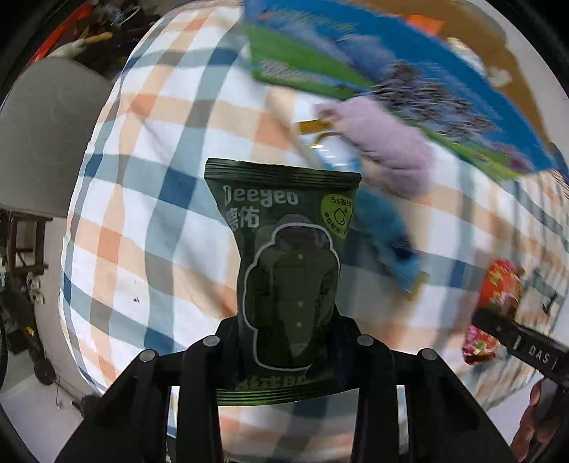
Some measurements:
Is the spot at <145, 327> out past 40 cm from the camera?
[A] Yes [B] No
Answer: B
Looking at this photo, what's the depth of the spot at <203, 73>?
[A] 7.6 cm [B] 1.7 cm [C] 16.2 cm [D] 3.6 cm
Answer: C
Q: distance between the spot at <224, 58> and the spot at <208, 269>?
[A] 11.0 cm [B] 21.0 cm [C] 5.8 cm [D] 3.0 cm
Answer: B
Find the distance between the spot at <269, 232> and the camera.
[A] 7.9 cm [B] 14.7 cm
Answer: A
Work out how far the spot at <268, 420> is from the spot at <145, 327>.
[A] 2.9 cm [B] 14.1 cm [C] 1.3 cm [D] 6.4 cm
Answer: B
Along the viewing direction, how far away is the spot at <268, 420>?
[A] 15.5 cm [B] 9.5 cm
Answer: A
